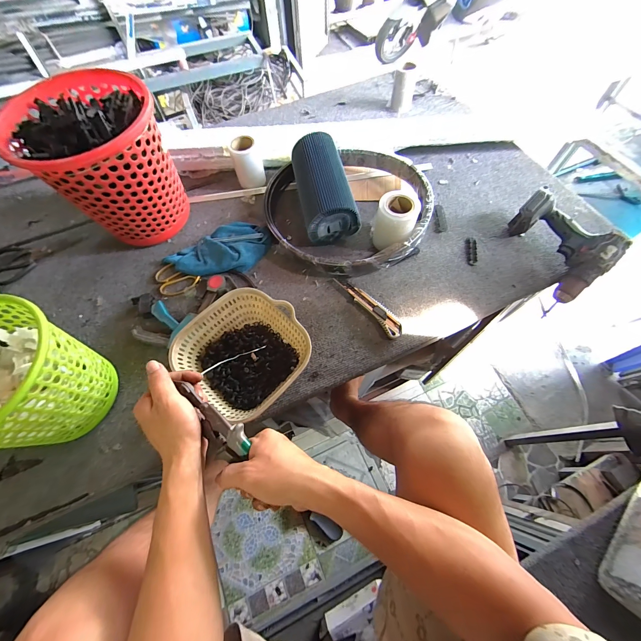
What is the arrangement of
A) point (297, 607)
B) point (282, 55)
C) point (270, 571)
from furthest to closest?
point (282, 55)
point (270, 571)
point (297, 607)

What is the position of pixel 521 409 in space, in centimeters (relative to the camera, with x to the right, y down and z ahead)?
(113.1, 49.8, 160.0)

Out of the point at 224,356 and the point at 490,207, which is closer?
the point at 224,356

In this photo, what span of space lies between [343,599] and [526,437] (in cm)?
108.7

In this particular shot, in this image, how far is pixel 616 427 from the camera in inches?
35.06

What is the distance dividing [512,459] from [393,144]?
5.131ft

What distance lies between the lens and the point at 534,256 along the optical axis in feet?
2.087

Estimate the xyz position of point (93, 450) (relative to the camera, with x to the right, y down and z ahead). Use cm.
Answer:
(-38.4, 22.0, 48.3)

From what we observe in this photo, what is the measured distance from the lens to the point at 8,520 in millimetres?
451

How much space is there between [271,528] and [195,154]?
1574 millimetres

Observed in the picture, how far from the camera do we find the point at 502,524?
1.074 feet

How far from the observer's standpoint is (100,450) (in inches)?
19.04

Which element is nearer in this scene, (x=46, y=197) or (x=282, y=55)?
(x=46, y=197)

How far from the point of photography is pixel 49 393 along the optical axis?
0.376 m

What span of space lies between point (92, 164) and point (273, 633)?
1616mm

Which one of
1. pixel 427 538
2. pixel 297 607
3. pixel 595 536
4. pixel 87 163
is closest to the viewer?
pixel 427 538

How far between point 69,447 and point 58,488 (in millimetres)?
60

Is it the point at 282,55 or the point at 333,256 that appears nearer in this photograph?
the point at 333,256

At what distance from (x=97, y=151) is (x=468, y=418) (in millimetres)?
1742

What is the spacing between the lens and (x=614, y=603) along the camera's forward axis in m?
0.451

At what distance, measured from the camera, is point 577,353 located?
1.838 metres

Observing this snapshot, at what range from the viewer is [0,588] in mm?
1393

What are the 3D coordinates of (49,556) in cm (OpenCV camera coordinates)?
(-108.5, 94.4, 113.9)
